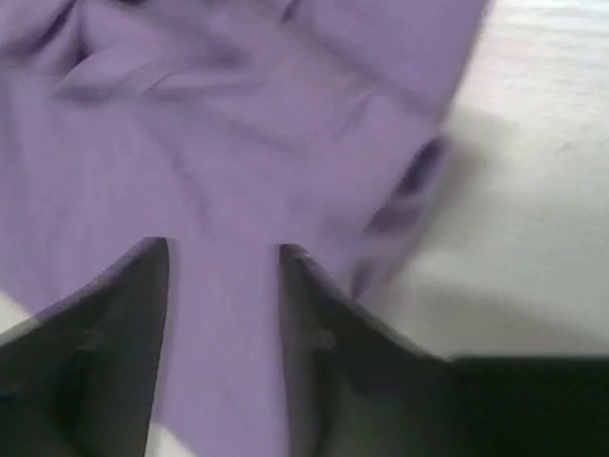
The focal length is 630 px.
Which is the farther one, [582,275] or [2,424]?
[582,275]

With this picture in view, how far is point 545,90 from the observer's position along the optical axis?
205 millimetres

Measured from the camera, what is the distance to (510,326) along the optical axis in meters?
0.220

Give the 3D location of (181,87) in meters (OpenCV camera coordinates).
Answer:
(-0.052, -0.059, 0.258)

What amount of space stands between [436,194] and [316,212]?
0.045 metres

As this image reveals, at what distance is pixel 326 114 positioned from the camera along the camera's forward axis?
0.761 feet

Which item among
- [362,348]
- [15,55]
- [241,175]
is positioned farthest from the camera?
[15,55]

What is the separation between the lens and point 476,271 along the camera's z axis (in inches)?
8.79

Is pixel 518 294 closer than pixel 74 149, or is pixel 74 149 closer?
pixel 518 294

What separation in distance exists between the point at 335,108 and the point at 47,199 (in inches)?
7.37

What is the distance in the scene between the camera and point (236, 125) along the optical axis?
0.255m

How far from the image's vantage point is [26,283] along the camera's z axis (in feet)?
1.154

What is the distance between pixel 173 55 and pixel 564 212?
0.160 metres

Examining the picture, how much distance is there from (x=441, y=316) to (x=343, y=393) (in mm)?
169

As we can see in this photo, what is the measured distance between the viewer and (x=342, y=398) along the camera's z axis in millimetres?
70

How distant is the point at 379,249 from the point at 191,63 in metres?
0.108

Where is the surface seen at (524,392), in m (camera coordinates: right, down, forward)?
(0.012, 0.009, 0.036)

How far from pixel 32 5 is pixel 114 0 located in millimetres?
48

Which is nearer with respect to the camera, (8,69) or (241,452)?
(241,452)

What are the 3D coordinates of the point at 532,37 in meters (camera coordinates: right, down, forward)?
(0.073, -0.061, 0.204)

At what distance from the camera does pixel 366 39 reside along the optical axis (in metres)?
0.232

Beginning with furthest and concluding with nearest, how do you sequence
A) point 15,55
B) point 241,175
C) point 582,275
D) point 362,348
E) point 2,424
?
1. point 15,55
2. point 241,175
3. point 582,275
4. point 362,348
5. point 2,424

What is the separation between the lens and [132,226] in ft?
0.985
